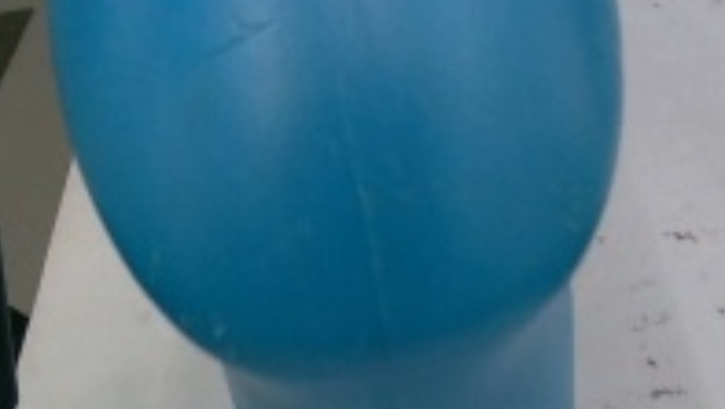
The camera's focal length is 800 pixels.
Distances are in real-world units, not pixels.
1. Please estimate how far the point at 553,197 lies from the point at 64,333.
8.5 in
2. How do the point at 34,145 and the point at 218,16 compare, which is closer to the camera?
The point at 218,16
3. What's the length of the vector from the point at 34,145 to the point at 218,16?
57.2 in
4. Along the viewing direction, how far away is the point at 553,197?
2.6 in
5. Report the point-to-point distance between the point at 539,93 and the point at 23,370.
8.7 in
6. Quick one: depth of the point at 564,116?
2.5 in
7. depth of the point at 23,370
9.4 in
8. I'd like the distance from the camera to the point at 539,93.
2.5 in
